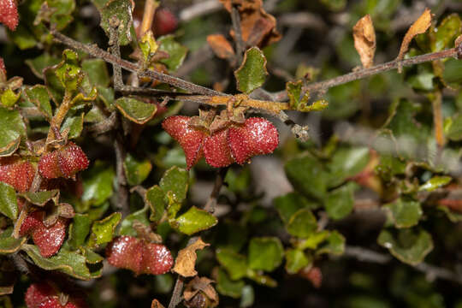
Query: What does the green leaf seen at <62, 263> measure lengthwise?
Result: It comes to about 1.5 cm.
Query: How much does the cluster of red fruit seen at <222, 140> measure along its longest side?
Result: It comes to about 2.1 cm.
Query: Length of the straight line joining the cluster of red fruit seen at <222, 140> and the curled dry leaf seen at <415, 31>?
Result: roughly 4.2 cm
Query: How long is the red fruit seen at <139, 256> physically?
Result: Roughly 1.3 cm at its longest.
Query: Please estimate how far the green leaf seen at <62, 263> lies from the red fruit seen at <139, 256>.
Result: Roughly 1.5 cm in a straight line.
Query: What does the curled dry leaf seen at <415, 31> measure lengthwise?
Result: 1.1 cm.
